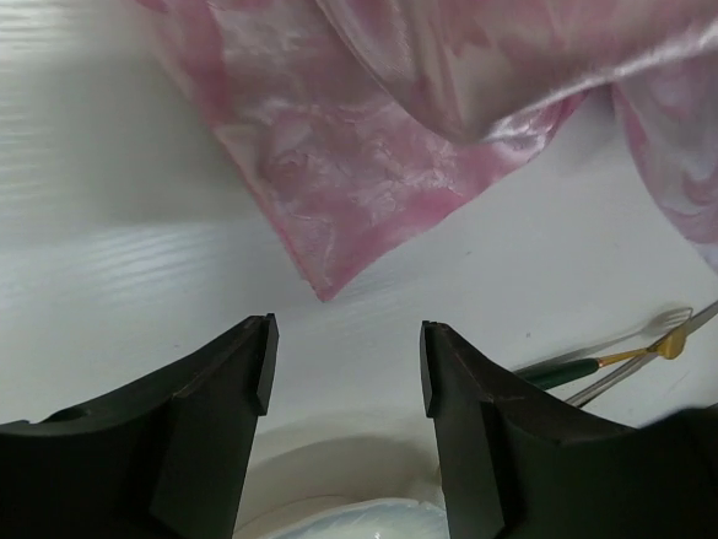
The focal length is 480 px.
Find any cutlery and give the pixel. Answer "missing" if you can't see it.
<622, 356>

